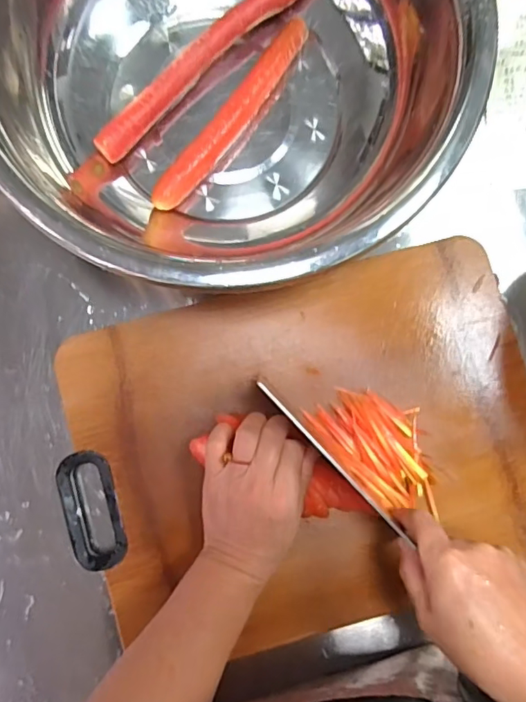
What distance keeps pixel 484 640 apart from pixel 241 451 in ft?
0.626

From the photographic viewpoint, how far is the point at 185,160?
45.7cm

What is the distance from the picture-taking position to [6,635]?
1.424 feet

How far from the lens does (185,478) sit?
438 mm

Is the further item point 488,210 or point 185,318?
point 488,210

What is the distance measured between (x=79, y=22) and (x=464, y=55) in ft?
1.000

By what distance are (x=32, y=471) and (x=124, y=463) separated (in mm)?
87

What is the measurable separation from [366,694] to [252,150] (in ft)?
1.500

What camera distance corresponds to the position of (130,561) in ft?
1.400

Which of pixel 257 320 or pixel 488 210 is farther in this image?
pixel 488 210

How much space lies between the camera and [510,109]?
515mm

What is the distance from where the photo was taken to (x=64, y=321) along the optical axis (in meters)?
0.463

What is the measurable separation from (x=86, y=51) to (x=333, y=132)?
235 millimetres

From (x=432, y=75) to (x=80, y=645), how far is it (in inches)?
21.99

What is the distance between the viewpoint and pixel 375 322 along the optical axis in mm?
460

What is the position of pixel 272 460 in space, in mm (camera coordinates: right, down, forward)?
(7, 81, 381)

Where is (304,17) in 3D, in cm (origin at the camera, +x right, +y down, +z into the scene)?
(3.9, -31.5, 49.8)

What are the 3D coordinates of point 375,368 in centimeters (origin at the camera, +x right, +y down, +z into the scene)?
(9.9, 1.6, 45.9)

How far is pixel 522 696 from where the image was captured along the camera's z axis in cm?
29.2

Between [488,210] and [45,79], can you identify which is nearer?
[45,79]

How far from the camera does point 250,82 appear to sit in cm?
47.0
